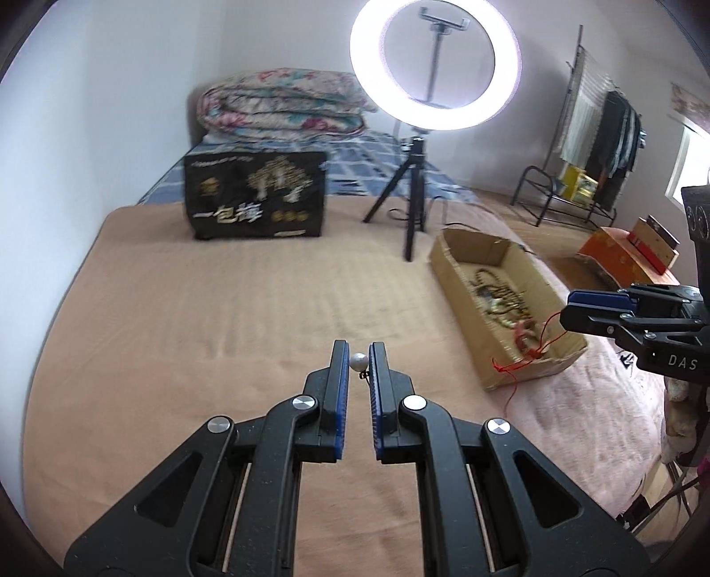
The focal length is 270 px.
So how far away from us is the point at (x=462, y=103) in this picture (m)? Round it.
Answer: The camera is 0.34 metres from the point at (x=462, y=103).
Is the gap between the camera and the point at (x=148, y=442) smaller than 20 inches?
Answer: Yes
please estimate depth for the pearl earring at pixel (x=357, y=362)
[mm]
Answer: The pearl earring at pixel (x=357, y=362) sits about 115 millimetres away.
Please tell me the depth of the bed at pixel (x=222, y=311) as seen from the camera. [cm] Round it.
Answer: Around 31 centimetres.
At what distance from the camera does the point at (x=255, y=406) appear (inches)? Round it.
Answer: The camera is 9 inches from the point at (x=255, y=406).
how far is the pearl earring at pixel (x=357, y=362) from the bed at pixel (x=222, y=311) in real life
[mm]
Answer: Roughly 258 millimetres in a straight line.
